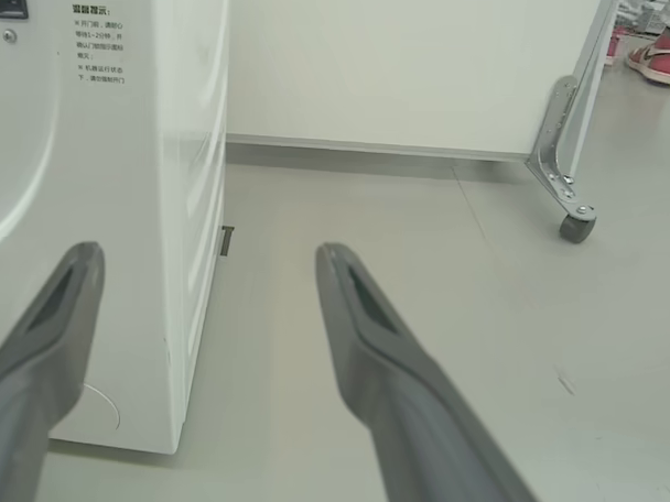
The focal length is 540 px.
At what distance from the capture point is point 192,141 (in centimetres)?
44.6

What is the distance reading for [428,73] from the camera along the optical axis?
1030mm

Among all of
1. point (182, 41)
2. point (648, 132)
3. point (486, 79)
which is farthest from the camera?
point (648, 132)

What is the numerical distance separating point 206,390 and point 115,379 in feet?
0.669

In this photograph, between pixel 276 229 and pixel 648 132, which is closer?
pixel 276 229

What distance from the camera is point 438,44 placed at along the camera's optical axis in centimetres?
100.3

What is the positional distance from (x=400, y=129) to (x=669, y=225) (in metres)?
0.517

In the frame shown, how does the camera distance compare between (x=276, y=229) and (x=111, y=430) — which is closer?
(x=111, y=430)

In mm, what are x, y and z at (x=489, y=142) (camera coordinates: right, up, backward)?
(281, 206, -1120)

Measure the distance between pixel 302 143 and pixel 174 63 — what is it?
769mm

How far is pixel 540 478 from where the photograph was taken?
638mm

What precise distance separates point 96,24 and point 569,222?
0.919 meters

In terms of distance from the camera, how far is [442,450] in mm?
73

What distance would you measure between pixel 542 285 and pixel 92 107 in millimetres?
791

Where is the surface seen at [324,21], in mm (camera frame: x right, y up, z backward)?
(-20, 401, -960)

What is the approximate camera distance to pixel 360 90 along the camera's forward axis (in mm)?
1036

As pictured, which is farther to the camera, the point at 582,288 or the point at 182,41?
the point at 582,288

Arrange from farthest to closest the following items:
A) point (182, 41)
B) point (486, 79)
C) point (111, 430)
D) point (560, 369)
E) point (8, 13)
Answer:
point (486, 79)
point (560, 369)
point (111, 430)
point (182, 41)
point (8, 13)

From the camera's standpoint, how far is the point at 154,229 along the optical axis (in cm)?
36.8

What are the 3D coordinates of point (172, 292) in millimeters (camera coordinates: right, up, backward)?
(-131, -34, -423)

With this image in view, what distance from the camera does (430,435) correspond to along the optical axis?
7.5 cm

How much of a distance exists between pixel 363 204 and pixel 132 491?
709mm

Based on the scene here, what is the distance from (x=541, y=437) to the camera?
687mm
